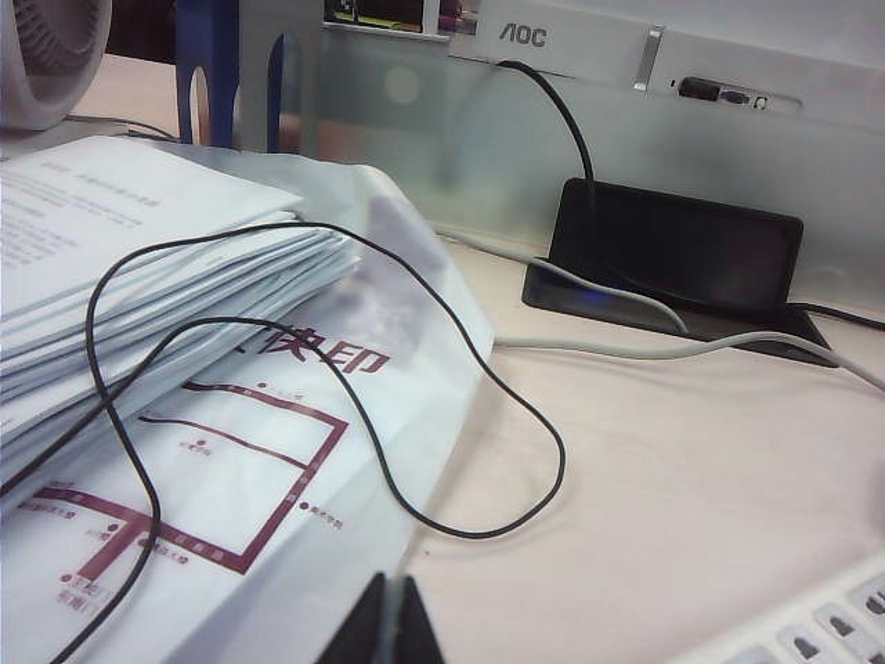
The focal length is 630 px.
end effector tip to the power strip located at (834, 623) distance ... 0.233m
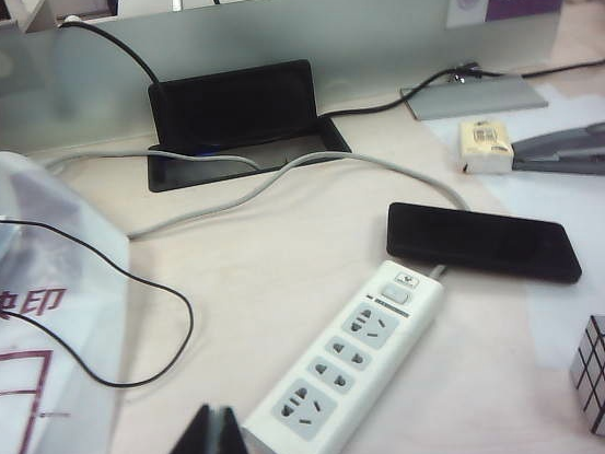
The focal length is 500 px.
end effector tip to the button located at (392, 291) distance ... 0.342m
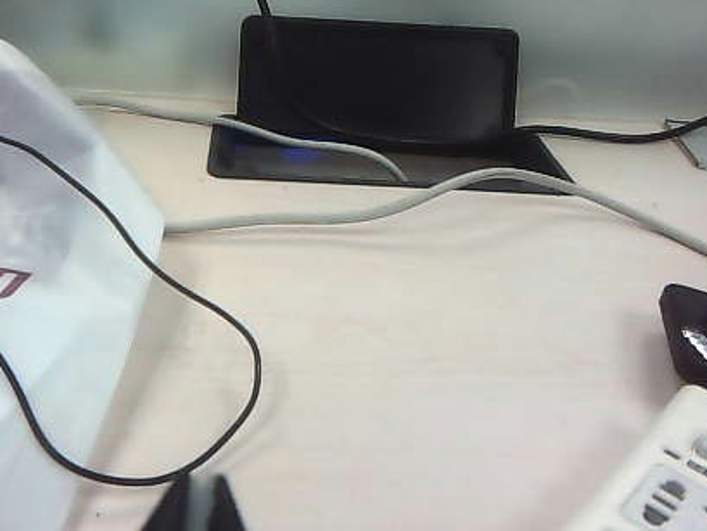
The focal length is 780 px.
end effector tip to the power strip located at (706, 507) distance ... 0.245m
